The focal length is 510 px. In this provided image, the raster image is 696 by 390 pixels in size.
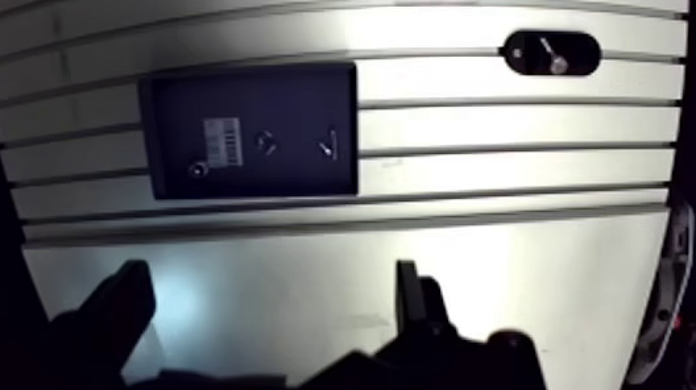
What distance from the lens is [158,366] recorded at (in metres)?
0.604

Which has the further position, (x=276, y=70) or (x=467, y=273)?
(x=467, y=273)

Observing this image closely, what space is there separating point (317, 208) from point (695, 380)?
198.4 centimetres

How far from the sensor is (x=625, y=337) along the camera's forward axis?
1.945ft

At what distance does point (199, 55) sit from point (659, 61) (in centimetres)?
48.4

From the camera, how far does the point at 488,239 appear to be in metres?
0.532

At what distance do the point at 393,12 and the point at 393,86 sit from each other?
7.2 cm

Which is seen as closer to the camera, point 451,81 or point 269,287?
point 451,81

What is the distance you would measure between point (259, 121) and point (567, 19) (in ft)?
1.060

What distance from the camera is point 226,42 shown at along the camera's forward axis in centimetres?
46.0

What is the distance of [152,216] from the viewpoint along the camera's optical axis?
533mm

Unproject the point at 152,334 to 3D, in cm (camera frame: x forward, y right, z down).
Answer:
(58.2, -24.6, 17.2)

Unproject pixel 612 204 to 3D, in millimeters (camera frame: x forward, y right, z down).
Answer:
(527, 305, 9)

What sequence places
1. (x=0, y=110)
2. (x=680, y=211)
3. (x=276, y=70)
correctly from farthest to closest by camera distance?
(x=680, y=211)
(x=0, y=110)
(x=276, y=70)

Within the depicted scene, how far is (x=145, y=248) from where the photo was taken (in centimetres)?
53.3

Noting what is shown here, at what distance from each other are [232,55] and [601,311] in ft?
1.737

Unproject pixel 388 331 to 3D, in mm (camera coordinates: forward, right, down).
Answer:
(576, 47, 159)

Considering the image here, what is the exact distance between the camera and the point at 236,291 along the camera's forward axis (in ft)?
1.827

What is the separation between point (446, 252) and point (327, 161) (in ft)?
0.530

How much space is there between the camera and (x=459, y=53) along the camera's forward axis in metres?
0.469

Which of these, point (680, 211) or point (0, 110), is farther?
point (680, 211)

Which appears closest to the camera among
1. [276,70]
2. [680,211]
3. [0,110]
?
[276,70]

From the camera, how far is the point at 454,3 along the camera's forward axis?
0.449m
